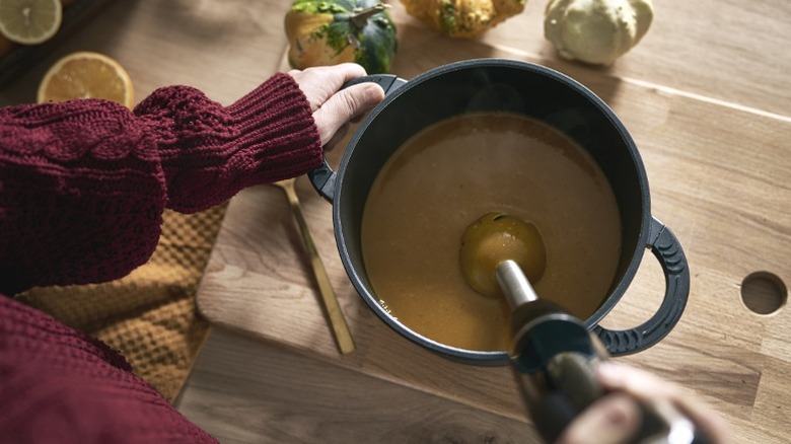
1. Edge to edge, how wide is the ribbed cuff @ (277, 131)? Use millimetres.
That'd be about 81mm.
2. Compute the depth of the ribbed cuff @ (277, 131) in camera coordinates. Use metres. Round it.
Estimated at 0.89m.
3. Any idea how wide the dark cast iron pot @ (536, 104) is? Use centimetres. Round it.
The dark cast iron pot @ (536, 104): about 24cm.
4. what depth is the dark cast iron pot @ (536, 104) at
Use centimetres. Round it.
Estimated at 90cm.
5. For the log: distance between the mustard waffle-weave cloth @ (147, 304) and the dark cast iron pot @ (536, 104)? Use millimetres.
Around 405mm.
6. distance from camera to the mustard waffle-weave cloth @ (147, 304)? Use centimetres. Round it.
I'd say 101cm.
